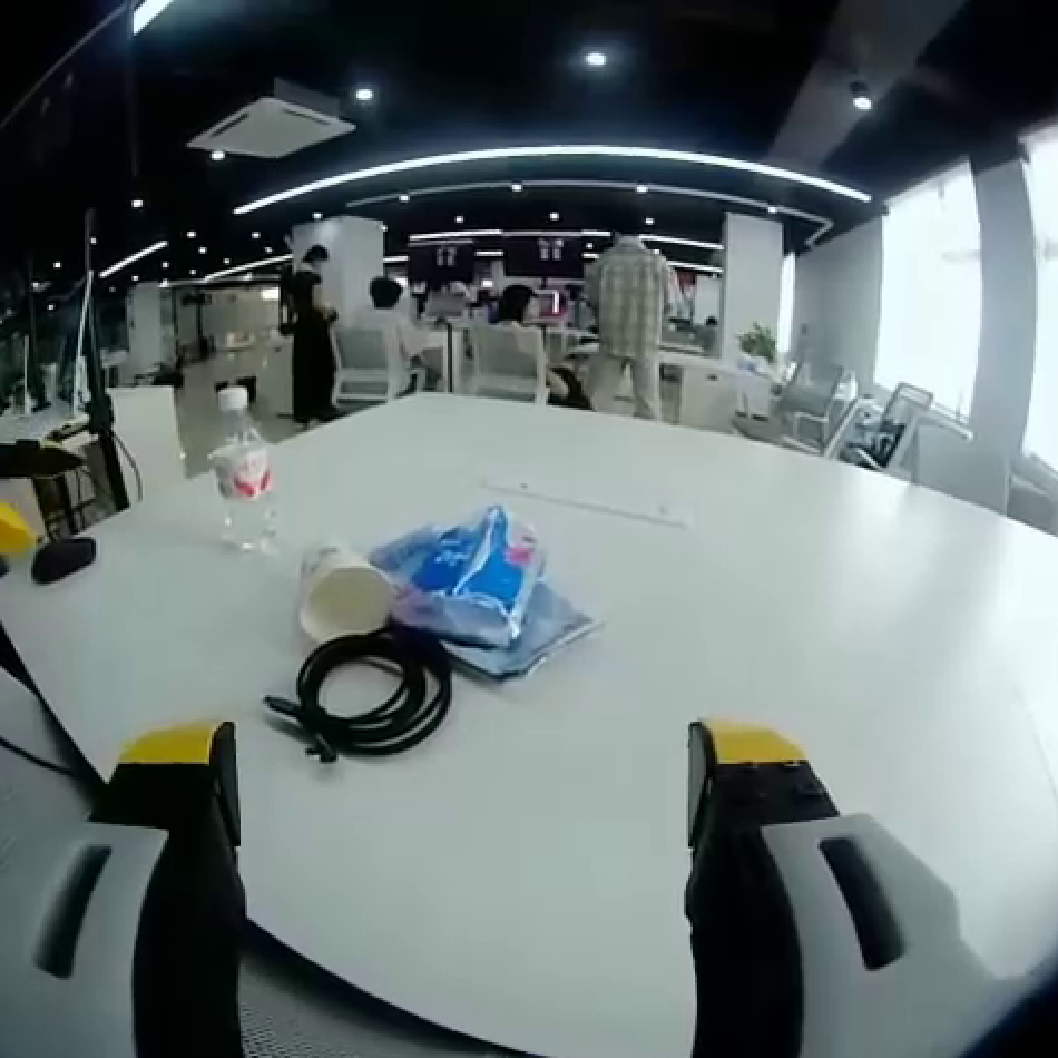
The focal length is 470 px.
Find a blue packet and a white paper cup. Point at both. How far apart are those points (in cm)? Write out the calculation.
Blue packet: pixel (466, 580), depth: about 35.3 cm
White paper cup: pixel (348, 595), depth: about 35.4 cm
Difference across the image: about 9.2 cm
Depth difference = 35.4 - 35.3 = 0.1 cm
Distance = sqrt(difference across the image^2 + depth difference^2) = sqrt(9.2^2 + 0.1^2) = 9.2 cm
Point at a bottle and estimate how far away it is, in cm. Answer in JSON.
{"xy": [239, 457], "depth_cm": 44.5}
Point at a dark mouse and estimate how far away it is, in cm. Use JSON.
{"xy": [61, 557], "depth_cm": 41.6}
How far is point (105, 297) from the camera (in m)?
4.280
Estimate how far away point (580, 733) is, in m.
0.277
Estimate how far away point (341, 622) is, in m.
0.358
